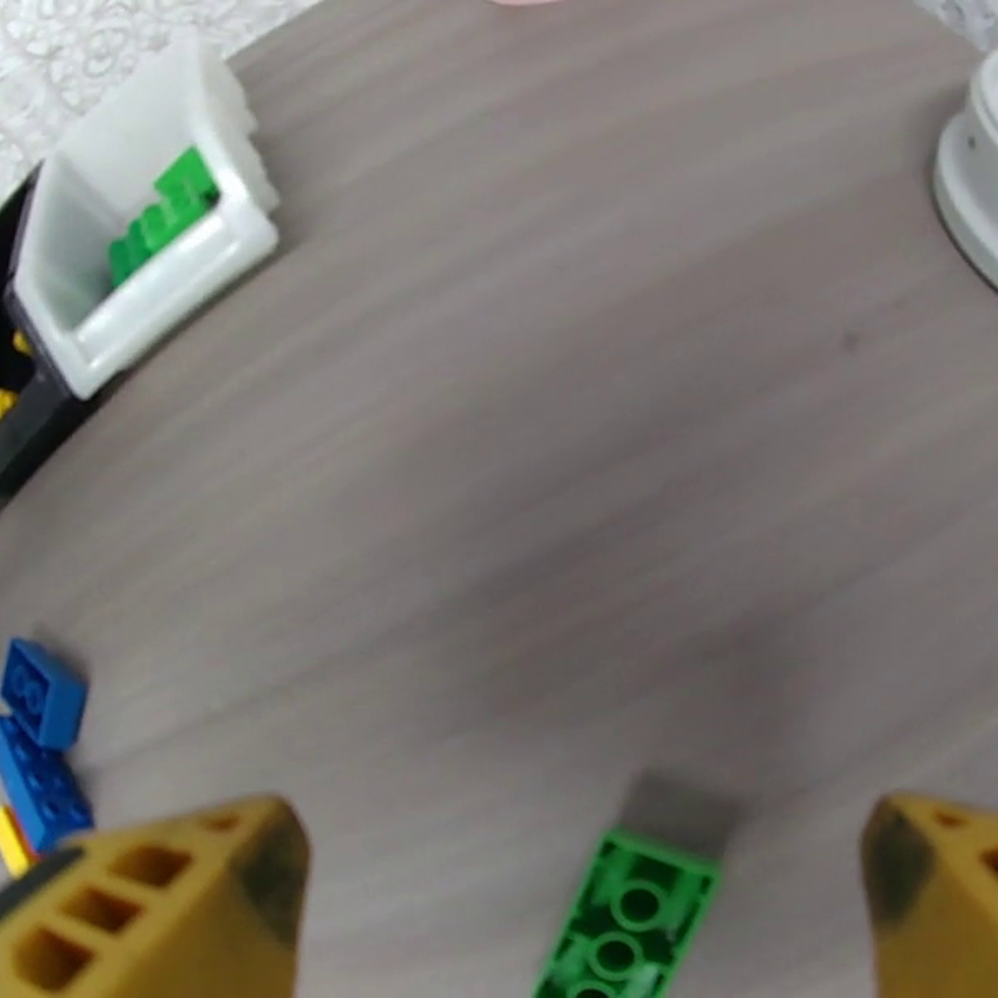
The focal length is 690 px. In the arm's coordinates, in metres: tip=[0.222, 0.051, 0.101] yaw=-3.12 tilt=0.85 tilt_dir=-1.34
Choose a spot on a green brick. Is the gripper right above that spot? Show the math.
Green brick: at (645, 895)
Spot straight below the gripper: (676, 797)
Error right in the image: about -0.006 m
Error up in the image: about -0.025 m
Image right, in the arm's axes = (cos(yaw), sin(yaw)) = (cos(-3.12), sin(-3.12)) = (-1.000, -0.022)
Image up, in the arm's axes = (-sin(yaw), cos(yaw)) = (0.022, -1.000)
Move = error right * image right + error up * image up = -0.006 * (-1.000, -0.022) + (-0.025) * (0.022, -1.000) = (0.005, 0.025) m
Goal = tip + move = (0.222, 0.051) + (0.005, 0.025) = (0.227, 0.076) m
Length of the move = sqrt(0.005^2 + 0.025^2) = 0.025 m
Lined up (within 0.02 m)? 0.025 >= 0.02, so no
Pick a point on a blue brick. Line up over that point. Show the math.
Blue brick: at (53, 791)
Spot straight below the gripper: (676, 797)
Error right in the image: about -0.247 m
Error up in the image: about -0.031 m
Image right, in the arm's axes = (cos(yaw), sin(yaw)) = (cos(-3.12), sin(-3.12)) = (-1.000, -0.022)
Image up, in the arm's axes = (-sin(yaw), cos(yaw)) = (0.022, -1.000)
Move = error right * image right + error up * image up = -0.247 * (-1.000, -0.022) + (-0.031) * (0.022, -1.000) = (0.246, 0.036) m
Goal = tip + move = (0.222, 0.051) + (0.246, 0.036) = (0.468, 0.087) m
Length of the move = sqrt(0.246^2 + 0.036^2) = 0.249 m
Lined up already (within 0.02 m)? 0.249 >= 0.02, so no
